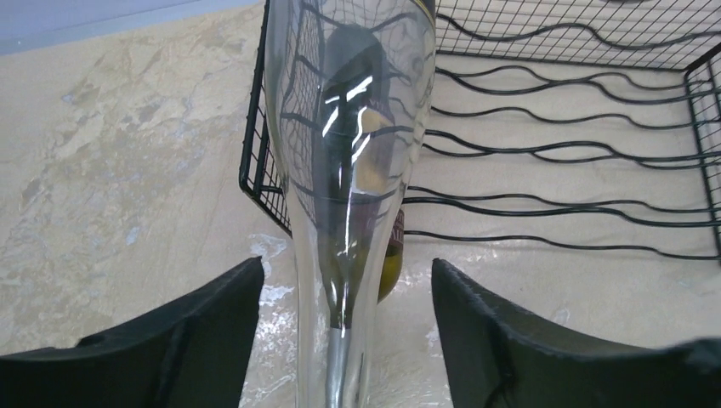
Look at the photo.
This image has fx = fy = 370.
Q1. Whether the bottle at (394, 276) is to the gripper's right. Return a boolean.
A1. true

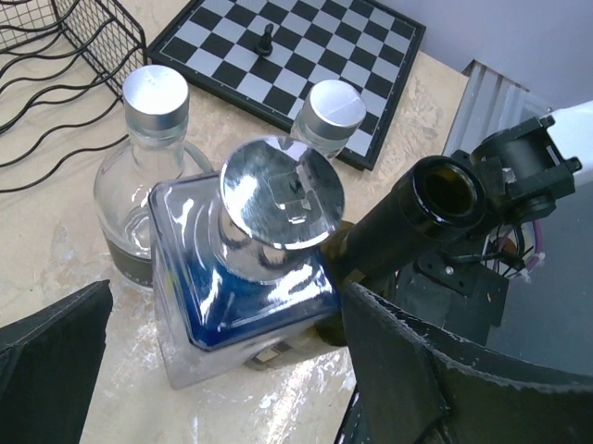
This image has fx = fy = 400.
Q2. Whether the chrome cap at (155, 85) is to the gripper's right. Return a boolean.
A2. false

